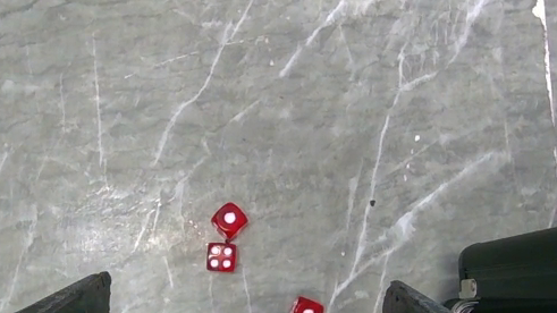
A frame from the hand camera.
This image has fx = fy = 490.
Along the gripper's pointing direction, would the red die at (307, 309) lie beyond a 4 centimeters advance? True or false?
true
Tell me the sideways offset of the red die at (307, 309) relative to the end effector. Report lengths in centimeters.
3.2 centimeters to the right
